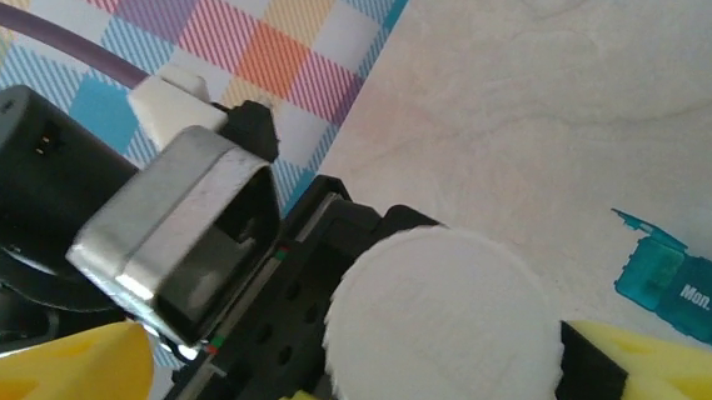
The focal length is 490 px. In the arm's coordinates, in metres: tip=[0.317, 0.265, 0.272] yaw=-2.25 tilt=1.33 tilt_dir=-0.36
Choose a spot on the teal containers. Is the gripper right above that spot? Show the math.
Teal containers: pixel (681, 291)
Going straight down, the gripper lands: below the image
Gap right in the image ~ -0.007 m
Gap up in the image ~ 0.085 m
Image right, in the arm's axes = (cos(yaw), sin(yaw)) = (cos(-2.25), sin(-2.25)) = (-0.628, -0.778)
Image up, in the arm's axes = (-sin(yaw), cos(yaw)) = (0.778, -0.628)
Move = gap right * image right + gap up * image up = -0.007 * (-0.628, -0.778) + 0.085 * (0.778, -0.628) = (0.071, -0.048) m
New position = tip + move = (0.317, 0.265) + (0.071, -0.048) = (0.388, 0.217) m
Length of the move = sqrt(0.071**2 + (-0.048)**2) = 0.086 m
Lined up (within 0.02 m)? 0.086 >= 0.02, so no
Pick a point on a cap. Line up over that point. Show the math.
Cap: pixel (443, 340)
Going straight down, the gripper lands: below the image
Gap right in the image ~ 0.020 m
Gap up in the image ~ -0.004 m
Image right, in the arm's axes = (cos(yaw), sin(yaw)) = (cos(-2.25), sin(-2.25)) = (-0.628, -0.778)
Image up, in the arm's axes = (-sin(yaw), cos(yaw)) = (0.778, -0.628)
Move = gap right * image right + gap up * image up = 0.020 * (-0.628, -0.778) + (-0.004) * (0.778, -0.628) = (-0.016, -0.013) m
New position = tip + move = (0.317, 0.265) + (-0.016, -0.013) = (0.301, 0.252) m
Length of the move = sqrt((-0.016)**2 + (-0.013)**2) = 0.021 m
Lined up before the move (within 0.02 m)? 0.021 >= 0.02, so no
